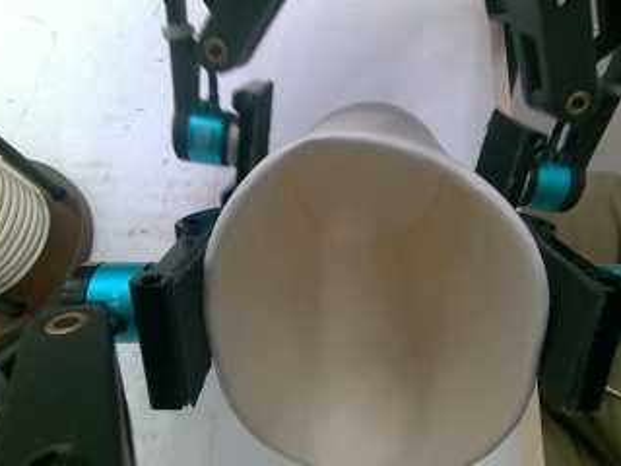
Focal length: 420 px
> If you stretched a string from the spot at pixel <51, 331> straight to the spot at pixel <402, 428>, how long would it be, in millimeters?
72 millimeters
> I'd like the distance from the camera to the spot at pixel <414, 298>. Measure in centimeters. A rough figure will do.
13 centimeters
